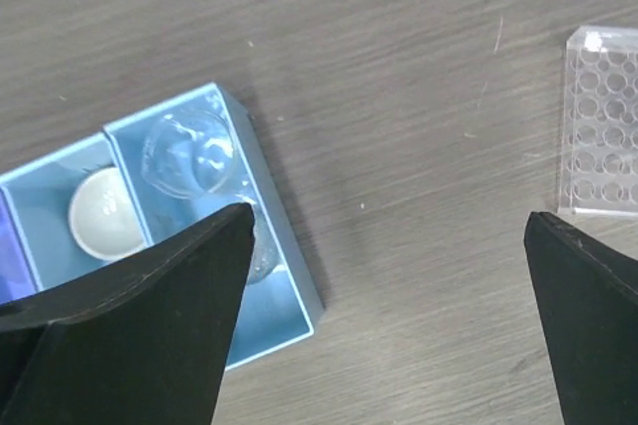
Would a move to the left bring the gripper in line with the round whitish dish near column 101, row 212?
yes
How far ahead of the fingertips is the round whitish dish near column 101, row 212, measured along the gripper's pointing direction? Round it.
5 in
